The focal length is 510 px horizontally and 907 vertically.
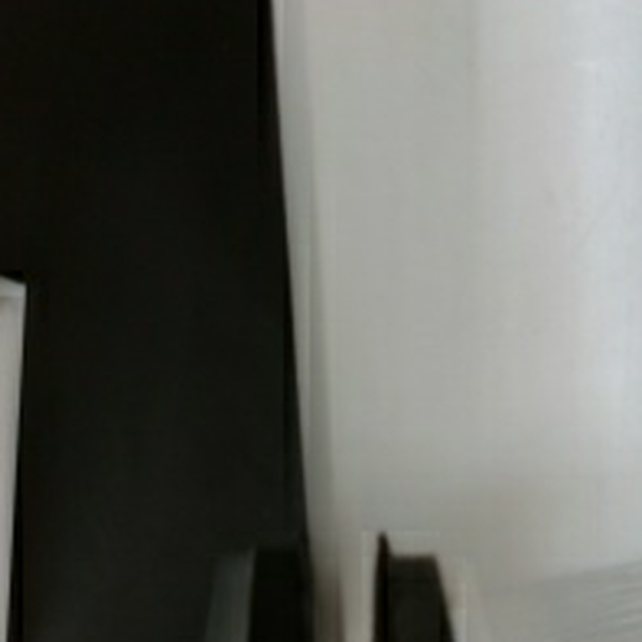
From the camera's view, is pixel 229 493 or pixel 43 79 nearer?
pixel 43 79

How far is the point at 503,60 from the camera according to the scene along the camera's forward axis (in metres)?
0.143

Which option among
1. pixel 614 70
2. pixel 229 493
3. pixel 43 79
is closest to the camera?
pixel 614 70

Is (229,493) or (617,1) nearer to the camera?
(617,1)

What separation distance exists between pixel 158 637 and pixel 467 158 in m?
0.162

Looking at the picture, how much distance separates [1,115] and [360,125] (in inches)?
5.00

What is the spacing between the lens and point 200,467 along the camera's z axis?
20.3 cm

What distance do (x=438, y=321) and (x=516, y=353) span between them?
0.96 inches

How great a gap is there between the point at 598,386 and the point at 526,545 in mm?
35

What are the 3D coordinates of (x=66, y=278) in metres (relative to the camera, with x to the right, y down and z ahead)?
(-0.093, -0.009, 0.188)

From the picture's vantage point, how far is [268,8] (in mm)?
178

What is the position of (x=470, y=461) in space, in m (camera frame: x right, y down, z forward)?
(0.046, 0.024, 0.159)

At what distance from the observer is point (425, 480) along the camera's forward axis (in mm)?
159

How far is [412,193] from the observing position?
0.147 meters

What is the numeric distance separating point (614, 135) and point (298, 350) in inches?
3.93

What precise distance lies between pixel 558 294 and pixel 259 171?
4.03 inches

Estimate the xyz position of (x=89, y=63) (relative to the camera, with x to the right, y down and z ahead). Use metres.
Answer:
(-0.080, -0.050, 0.178)

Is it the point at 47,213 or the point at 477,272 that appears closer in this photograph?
the point at 477,272

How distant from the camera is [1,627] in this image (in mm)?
200

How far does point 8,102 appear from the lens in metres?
0.177

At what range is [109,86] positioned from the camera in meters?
0.179

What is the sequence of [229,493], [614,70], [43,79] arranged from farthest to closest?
1. [229,493]
2. [43,79]
3. [614,70]

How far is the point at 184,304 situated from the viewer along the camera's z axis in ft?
0.633
